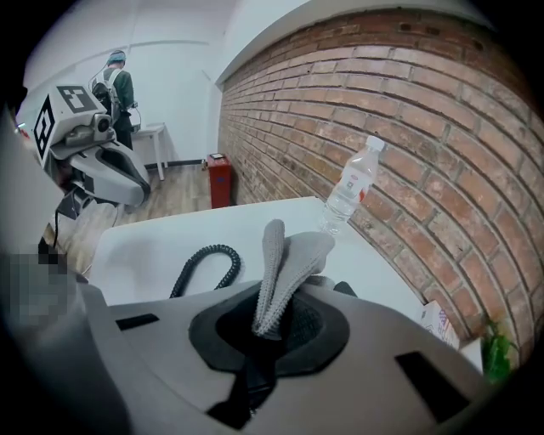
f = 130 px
Range to the spot at (x=263, y=183)? -> 0.786 m
Does the camera see the grey cloth at (x=286, y=262) from a shorter distance than the spot at (x=237, y=142)? (yes/no) -> yes
The spot at (x=175, y=117) and the spot at (x=308, y=211): distance? -> 2.613 m
Checking: how far is the spot at (x=295, y=194) from my camera right now? -> 0.548 m
Please tell me the depth of the spot at (x=208, y=110) as seen from the camera. -> 1.621 m
I'm checking: the spot at (x=229, y=198) further than 2 m from the camera? (yes/no) -> no
How far apart, point to point, are the grey cloth at (x=286, y=262) and the spot at (x=263, y=183)? -> 0.734 m
